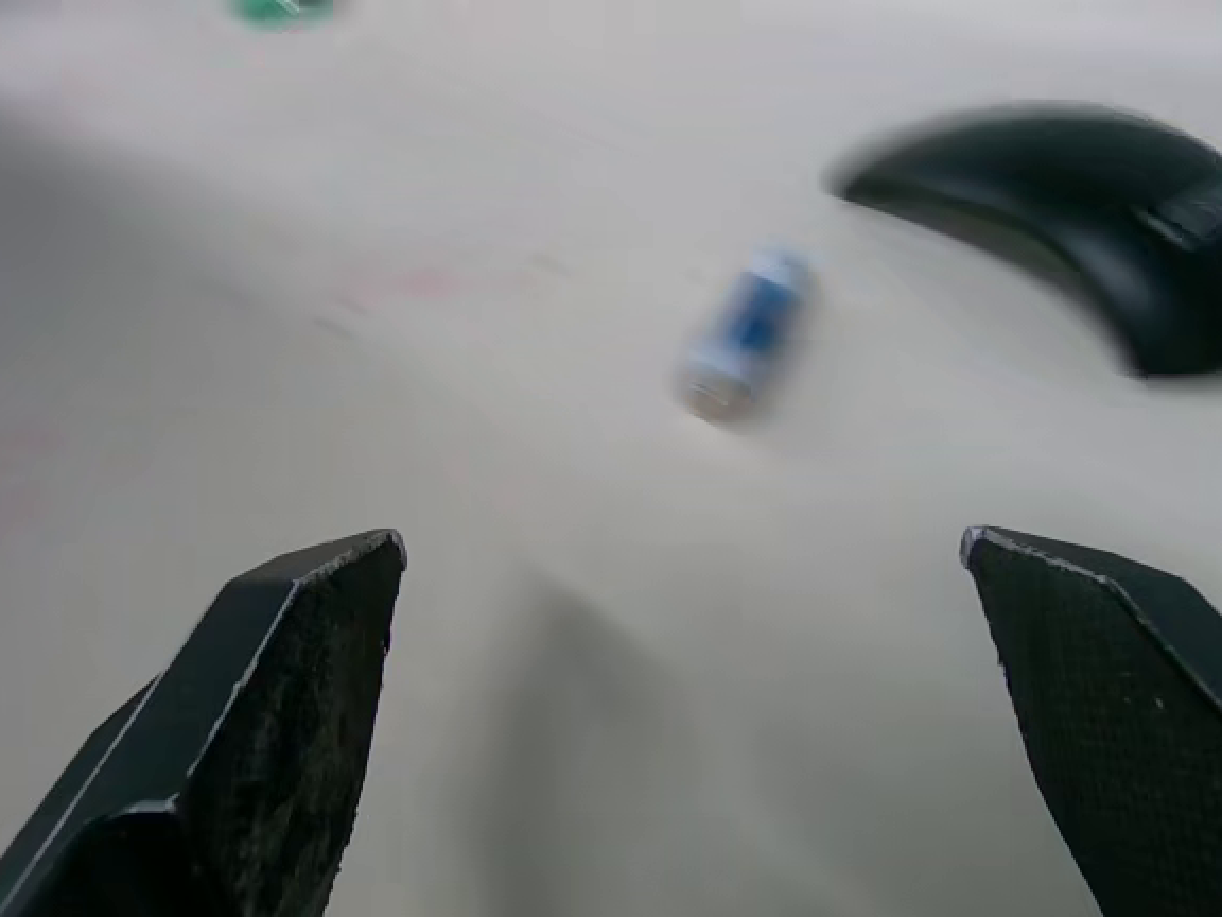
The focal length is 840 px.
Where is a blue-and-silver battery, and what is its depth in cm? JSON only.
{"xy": [728, 361], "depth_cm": 17.2}
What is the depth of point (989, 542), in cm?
9.6
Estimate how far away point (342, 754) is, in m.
0.078
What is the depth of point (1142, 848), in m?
0.068
